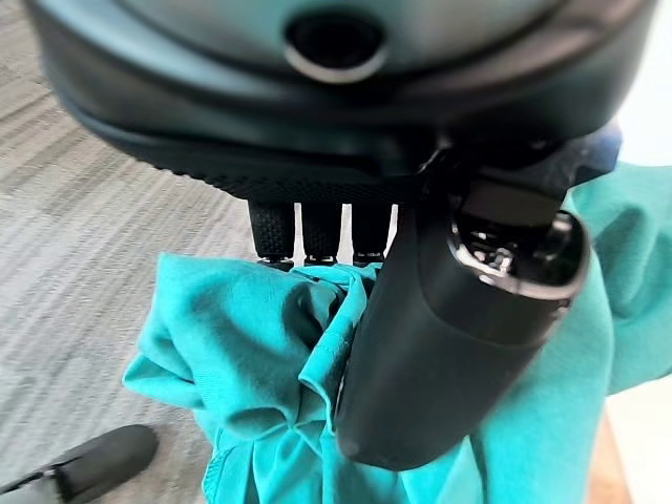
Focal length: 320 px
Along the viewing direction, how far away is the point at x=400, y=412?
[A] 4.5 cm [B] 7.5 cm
[B] 7.5 cm
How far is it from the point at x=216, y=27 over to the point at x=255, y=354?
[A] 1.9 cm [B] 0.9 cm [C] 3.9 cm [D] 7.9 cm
[D] 7.9 cm
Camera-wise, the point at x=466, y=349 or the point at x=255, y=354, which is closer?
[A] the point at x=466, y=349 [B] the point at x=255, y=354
[A] the point at x=466, y=349
